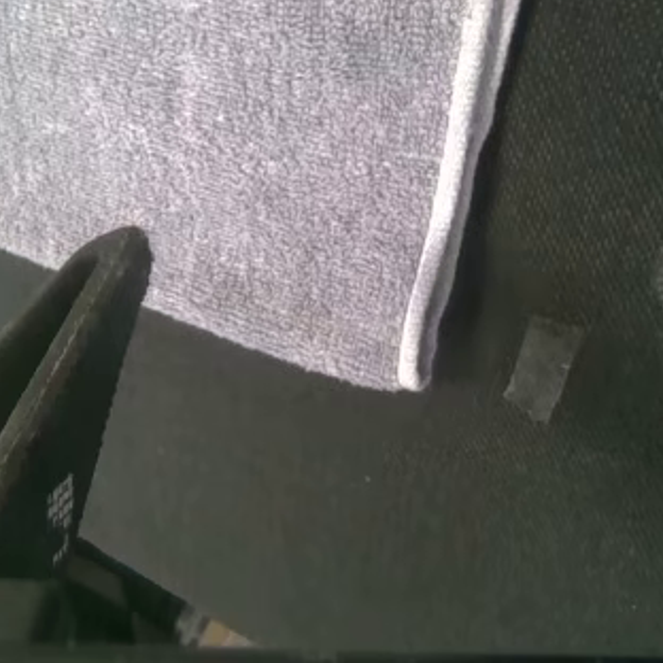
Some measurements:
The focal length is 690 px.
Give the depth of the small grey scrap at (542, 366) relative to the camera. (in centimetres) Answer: About 18.8 centimetres.
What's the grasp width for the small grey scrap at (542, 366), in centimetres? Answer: Looks like 1.3 centimetres.
